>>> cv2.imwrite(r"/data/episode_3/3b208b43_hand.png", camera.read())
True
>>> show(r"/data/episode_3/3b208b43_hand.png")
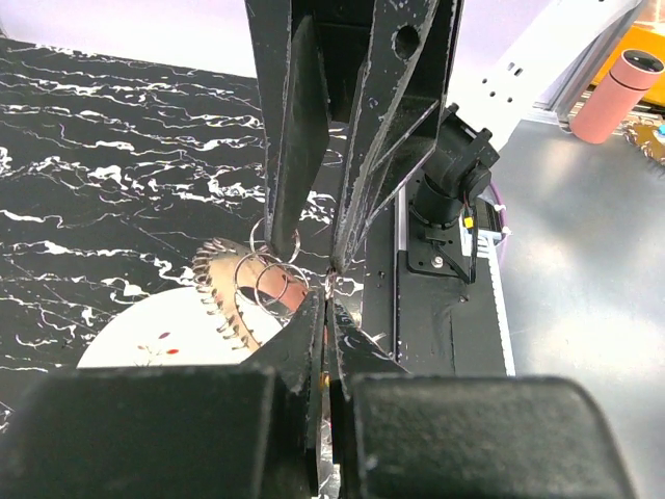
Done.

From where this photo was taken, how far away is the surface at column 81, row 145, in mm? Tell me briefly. 553 mm from the camera.
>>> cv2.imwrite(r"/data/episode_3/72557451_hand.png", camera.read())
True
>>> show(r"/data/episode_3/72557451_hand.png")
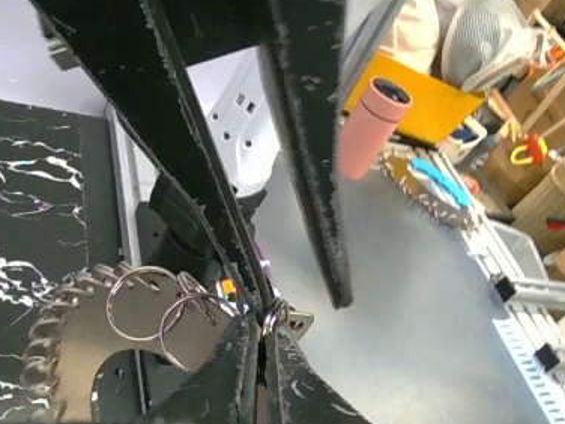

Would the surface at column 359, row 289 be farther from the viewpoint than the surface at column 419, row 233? no
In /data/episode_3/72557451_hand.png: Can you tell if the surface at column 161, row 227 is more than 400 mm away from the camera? yes
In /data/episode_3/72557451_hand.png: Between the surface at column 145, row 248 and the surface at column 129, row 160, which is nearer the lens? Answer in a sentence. The surface at column 145, row 248 is closer.
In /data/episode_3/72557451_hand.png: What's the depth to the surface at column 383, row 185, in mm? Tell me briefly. About 889 mm.
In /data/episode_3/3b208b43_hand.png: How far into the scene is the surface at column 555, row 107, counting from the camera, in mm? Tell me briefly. Looks like 722 mm.
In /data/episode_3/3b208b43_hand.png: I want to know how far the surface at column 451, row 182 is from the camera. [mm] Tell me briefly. Approximately 435 mm.
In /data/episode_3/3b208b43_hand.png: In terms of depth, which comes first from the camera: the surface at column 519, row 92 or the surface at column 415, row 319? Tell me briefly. The surface at column 519, row 92, I think.
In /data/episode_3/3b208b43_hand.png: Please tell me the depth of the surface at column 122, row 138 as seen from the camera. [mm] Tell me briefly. 568 mm, roughly.
